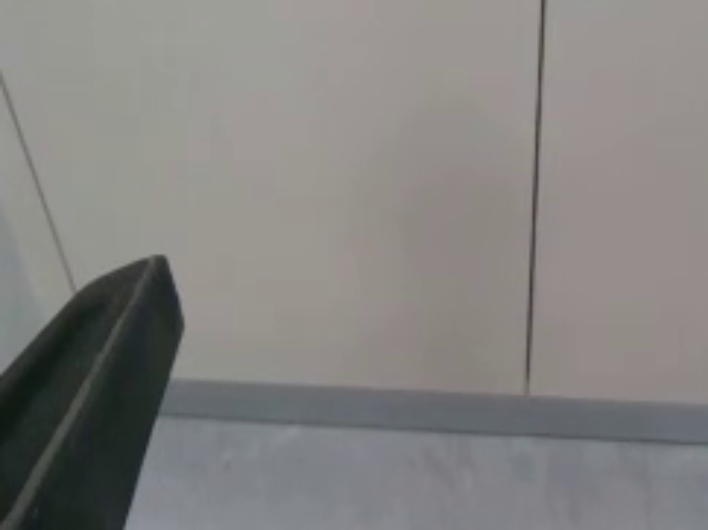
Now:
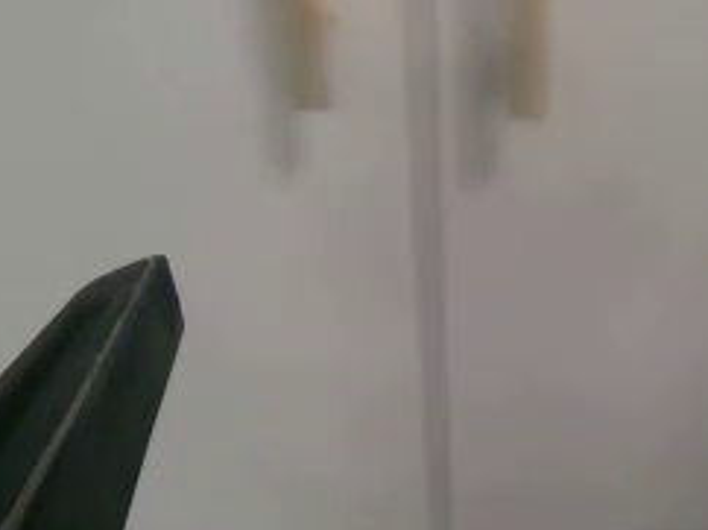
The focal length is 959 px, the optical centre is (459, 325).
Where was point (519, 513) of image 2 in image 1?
[588, 229]
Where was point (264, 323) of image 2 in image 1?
[426, 64]
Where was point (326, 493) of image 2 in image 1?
[449, 215]
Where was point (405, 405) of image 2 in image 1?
[515, 133]
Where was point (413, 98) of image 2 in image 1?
out of view
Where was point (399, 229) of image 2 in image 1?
out of view
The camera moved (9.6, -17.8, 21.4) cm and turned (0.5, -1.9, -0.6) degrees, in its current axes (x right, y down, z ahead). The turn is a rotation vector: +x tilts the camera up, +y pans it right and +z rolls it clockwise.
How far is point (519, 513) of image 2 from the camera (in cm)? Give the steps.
Same point in image 1: (588, 229)
Lens distortion: small
Corrected for the turn = (588, 229) rotated by (-0.5, 1.9, 0.6) degrees = (621, 239)
Disparity in y = 239 - 513 = -274 px
Pixels from centre = 239 - 325 = -86 px
Depth = (focal length · move down - pixels from centre · move ahead) / disparity = (959 · (-17.8) - (-86) · 21.4) / (-274) = (-17070.2 - (-1840.4)) / (-274) = -15229.8 / (-274) = 55.6 cm
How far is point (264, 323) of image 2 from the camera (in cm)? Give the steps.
Same point in image 1: (426, 64)
Lens distortion: small
Corrected for the turn = (426, 64) rotated by (-0.5, 1.9, 0.6) degrees = (461, 73)
Disparity in y = 73 - 323 = -250 px
Pixels from centre = 73 - 325 = -252 px
Depth = (focal length · move down - pixels from centre · move ahead) / disparity = (959 · (-17.8) - (-252) · 21.4) / (-250) = (-17070.2 - (-5392.8)) / (-250) = -11677.4 / (-250) = 46.7 cm
